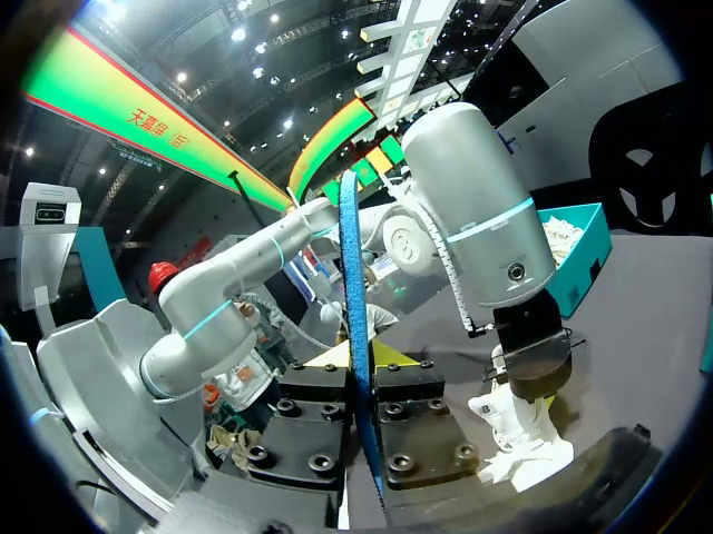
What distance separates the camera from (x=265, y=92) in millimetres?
4520

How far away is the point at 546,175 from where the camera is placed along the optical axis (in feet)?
5.545

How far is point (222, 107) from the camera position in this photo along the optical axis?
4127mm

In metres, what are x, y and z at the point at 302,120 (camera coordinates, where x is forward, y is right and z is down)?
(6.109, -1.788, -4.071)

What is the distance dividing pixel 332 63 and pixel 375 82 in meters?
1.599

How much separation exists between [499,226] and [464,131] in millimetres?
82

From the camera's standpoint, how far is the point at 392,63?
16.497ft

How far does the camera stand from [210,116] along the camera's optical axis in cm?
411.9

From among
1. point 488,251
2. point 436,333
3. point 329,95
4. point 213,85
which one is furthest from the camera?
point 329,95

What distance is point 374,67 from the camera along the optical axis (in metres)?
5.012

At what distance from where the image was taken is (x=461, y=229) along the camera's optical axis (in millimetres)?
183

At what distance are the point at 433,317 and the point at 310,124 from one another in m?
7.321

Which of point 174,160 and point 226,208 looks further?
point 226,208

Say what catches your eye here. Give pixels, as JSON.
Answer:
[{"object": "insole", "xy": [357, 333]}]

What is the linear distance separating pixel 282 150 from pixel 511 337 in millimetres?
7903

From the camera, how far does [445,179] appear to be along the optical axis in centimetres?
17.8

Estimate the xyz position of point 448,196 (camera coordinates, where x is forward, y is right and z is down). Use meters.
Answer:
(0.180, 0.071, -0.049)

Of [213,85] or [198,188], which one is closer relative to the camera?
[213,85]
